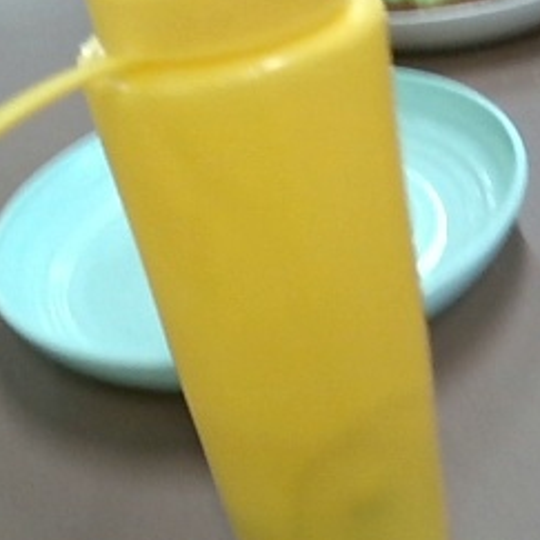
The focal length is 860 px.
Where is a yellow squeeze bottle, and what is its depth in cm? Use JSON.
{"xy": [267, 263], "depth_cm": 12.5}
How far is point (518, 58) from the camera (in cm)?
42.5
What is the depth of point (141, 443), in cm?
25.4
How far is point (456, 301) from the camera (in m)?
0.28
